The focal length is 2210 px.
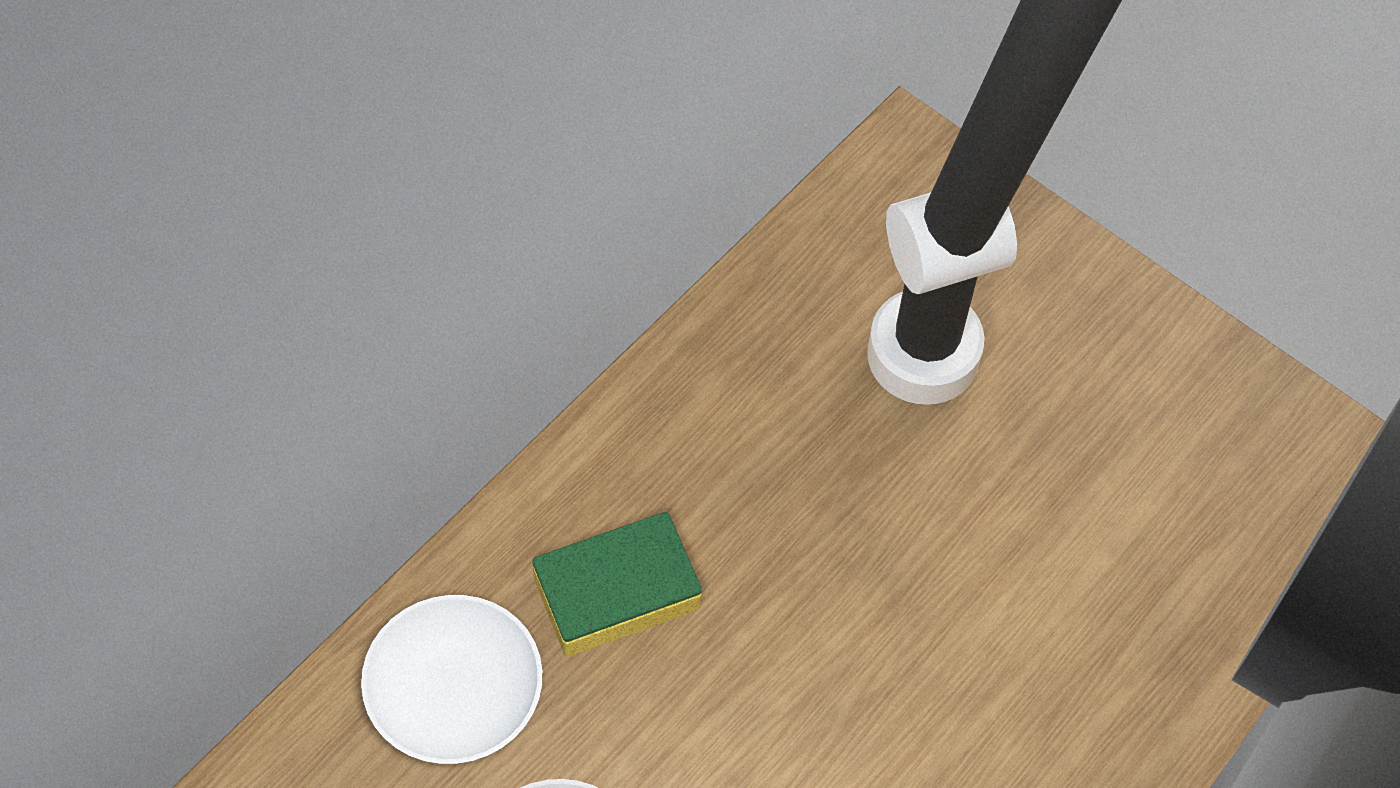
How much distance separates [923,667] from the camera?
1.45 metres

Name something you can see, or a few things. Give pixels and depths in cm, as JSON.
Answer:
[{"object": "bowl", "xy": [451, 679], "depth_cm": 143.4}]

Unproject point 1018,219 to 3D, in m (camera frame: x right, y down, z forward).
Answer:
(0.234, -0.128, 1.625)

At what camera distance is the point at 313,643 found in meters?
2.19

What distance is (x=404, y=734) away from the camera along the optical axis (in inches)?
55.37

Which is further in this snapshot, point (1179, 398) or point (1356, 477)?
point (1179, 398)

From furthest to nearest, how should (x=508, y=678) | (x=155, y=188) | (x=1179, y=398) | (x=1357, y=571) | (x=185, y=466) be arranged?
(x=155, y=188)
(x=185, y=466)
(x=1179, y=398)
(x=508, y=678)
(x=1357, y=571)

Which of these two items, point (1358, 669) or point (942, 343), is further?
point (942, 343)

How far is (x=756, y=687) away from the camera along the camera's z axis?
1441 millimetres

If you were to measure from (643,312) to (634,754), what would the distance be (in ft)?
3.34

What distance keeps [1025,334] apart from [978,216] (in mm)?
252

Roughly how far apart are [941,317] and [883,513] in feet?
0.46

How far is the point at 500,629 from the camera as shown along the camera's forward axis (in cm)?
143.7

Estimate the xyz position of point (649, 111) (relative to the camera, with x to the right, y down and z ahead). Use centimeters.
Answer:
(-5.7, -32.1, 251.3)

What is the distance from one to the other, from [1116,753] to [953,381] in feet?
0.90

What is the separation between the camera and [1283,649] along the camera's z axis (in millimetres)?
676

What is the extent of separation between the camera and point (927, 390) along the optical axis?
152.5 centimetres

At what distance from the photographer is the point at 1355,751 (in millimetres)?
659
